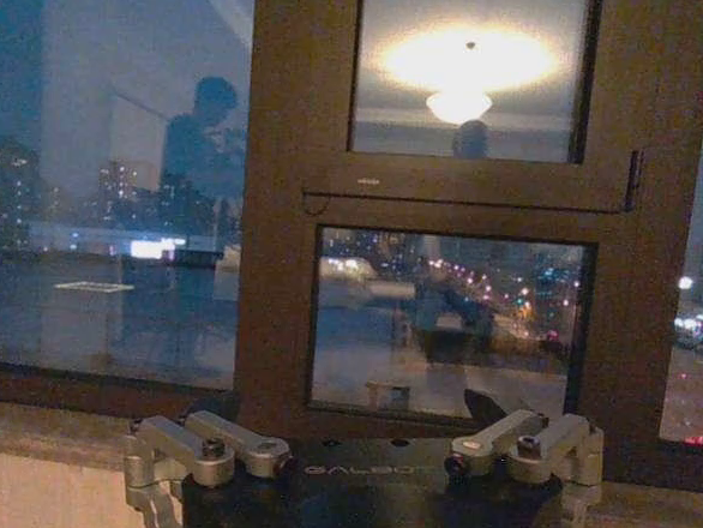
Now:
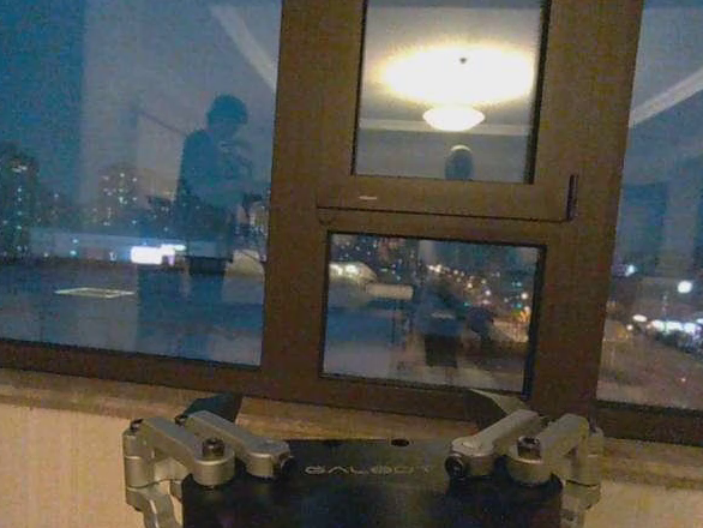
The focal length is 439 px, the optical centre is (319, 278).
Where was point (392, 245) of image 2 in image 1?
[393, 240]
